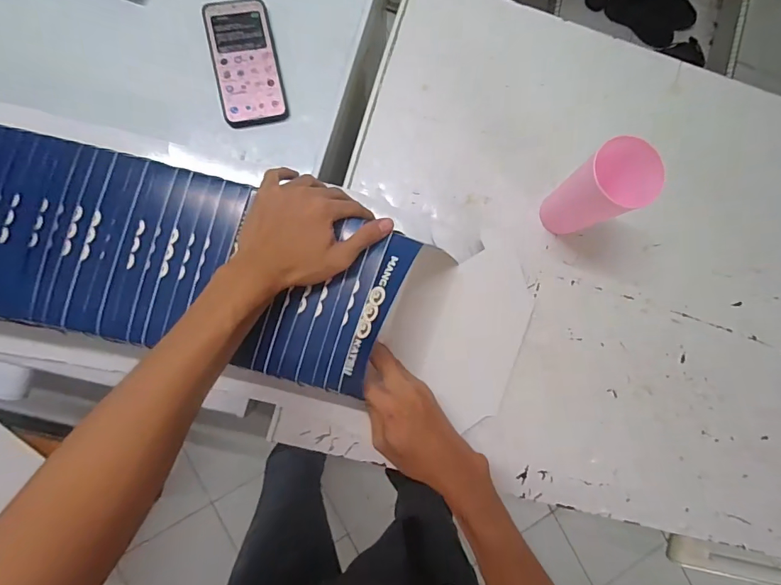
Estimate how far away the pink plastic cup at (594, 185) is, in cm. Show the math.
Opposite edges: (553, 234), (650, 144)
Physical size across the view ≈ 15.7 cm
Size in pixels = √((650 − 553)² + (234 − 144)²) = 132 px
Focal length ≈ 410 px
Distance = focal length × physical size / size in pixels = 410 × 15.7 / 132 = 48.8 cm
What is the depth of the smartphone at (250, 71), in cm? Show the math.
Opposite edges: (232, 1), (259, 125)
Physical size across the view ≈ 16.6 cm
Size in pixels = √((259 − 232)² + (125 − 1)²) = 127 px
Distance = focal length × physical size / size in pixels = 410 × 16.6 / 127 = 53.6 cm
